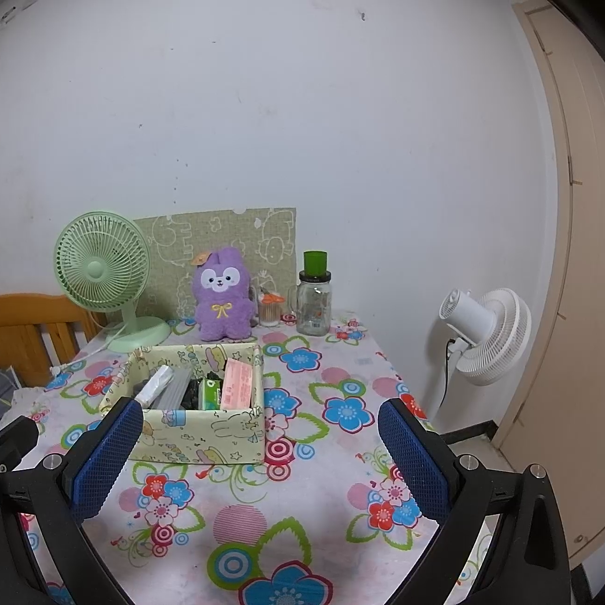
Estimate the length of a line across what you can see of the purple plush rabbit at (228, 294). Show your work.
Real size ≈ 12.5 cm
Edges: (195, 298), (248, 292)
Apparent size = √((248 − 195)² + (298 − 292)²) = 53 px
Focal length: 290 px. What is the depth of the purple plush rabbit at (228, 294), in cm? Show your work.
Depth = focal length × real size / apparent size = 290 × 12.5 / 53 = 68.4 cm
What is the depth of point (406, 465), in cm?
8.0
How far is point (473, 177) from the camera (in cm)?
61.7
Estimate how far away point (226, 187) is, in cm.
65.5
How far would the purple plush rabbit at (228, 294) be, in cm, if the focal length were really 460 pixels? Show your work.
Depth = focal length × real size / apparent size = 460 × 12.5 / 53 = 108.5 cm
